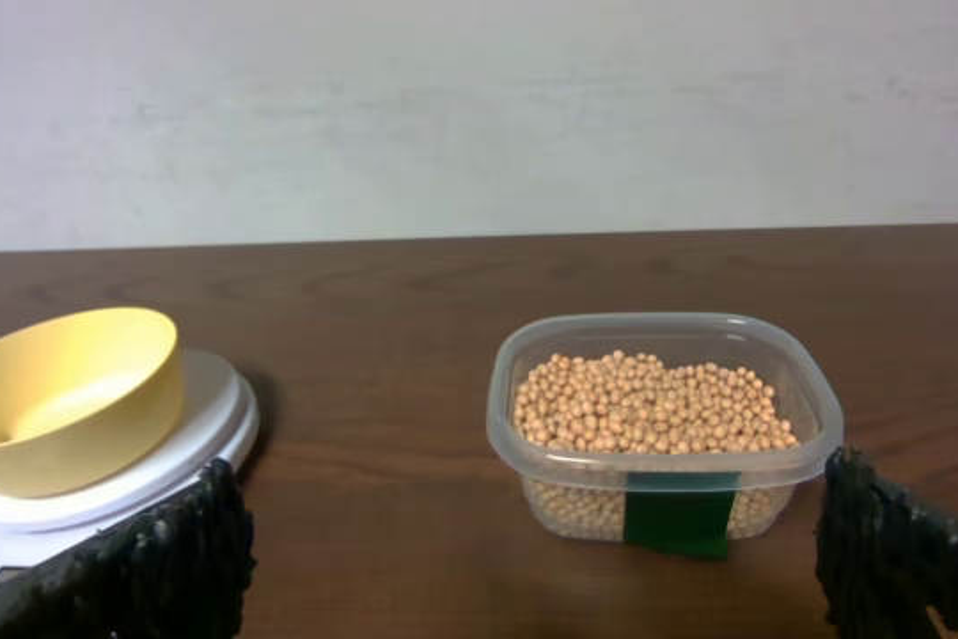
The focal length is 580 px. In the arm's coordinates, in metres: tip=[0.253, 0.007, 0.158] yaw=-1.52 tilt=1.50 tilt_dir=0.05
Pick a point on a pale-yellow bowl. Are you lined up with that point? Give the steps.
Pale-yellow bowl: at (59, 394)
Going straight down, the gripper lands: below the picture
Offset right in the picture ~ -0.278 m
Offset up in the picture ~ 0.200 m
Picture right, in the arm's axes = (cos(yaw), sin(yaw)) = (cos(-1.52), sin(-1.52)) = (0.051, -0.999)
Picture up, in the arm's axes = (-sin(yaw), cos(yaw)) = (0.999, 0.051)
Move = offset right * picture right + offset up * picture up = -0.278 * (0.051, -0.999) + 0.200 * (0.999, 0.051) = (0.186, 0.288) m
Goal = tip + move = (0.253, 0.007) + (0.186, 0.288) = (0.439, 0.295) m
Distance to move = sqrt(0.186**2 + 0.288**2) = 0.343 m
Lined up (within 0.02 m)? 0.343 >= 0.02, so no
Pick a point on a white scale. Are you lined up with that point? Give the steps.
White scale: at (210, 435)
Going straight down, the gripper lands: below the picture
Offset right in the picture ~ -0.184 m
Offset up in the picture ~ 0.180 m
Picture right, in the arm's axes = (cos(yaw), sin(yaw)) = (cos(-1.52), sin(-1.52)) = (0.051, -0.999)
Picture up, in the arm's axes = (-sin(yaw), cos(yaw)) = (0.999, 0.051)
Move = offset right * picture right + offset up * picture up = -0.184 * (0.051, -0.999) + 0.180 * (0.999, 0.051) = (0.170, 0.193) m
Goal = tip + move = (0.253, 0.007) + (0.170, 0.193) = (0.423, 0.200) m
Distance to move = sqrt(0.170**2 + 0.193**2) = 0.257 m
Lined up (within 0.02 m)? 0.257 >= 0.02, so no
